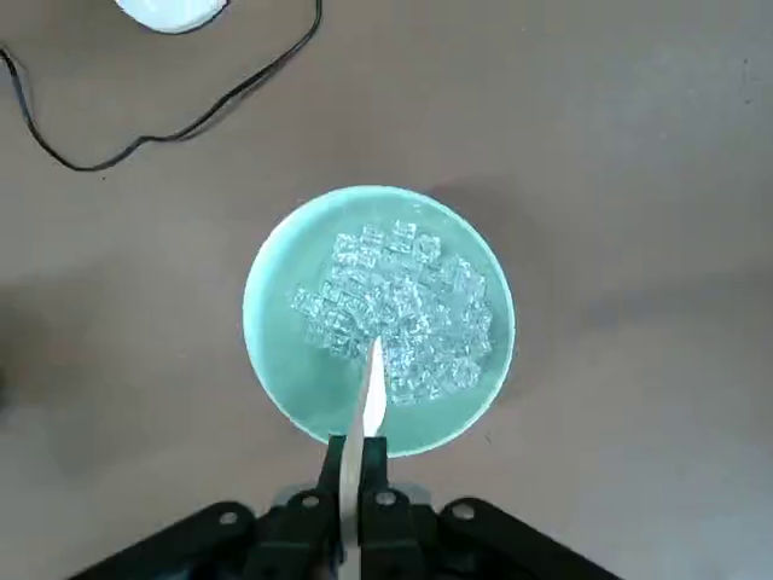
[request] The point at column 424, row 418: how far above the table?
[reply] 7.6 centimetres
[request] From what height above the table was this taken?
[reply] 41.4 centimetres
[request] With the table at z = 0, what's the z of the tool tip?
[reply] 27.4 centimetres
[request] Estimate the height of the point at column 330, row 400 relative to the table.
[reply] 7.4 centimetres
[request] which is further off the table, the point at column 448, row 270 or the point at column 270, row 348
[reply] the point at column 270, row 348
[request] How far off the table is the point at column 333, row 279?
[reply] 4.2 centimetres
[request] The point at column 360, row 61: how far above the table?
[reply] 0.0 centimetres
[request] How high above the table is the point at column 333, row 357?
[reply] 4.6 centimetres
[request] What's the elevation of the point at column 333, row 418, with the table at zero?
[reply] 8.6 centimetres
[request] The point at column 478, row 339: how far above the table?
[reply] 5.5 centimetres
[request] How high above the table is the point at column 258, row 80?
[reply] 0.0 centimetres
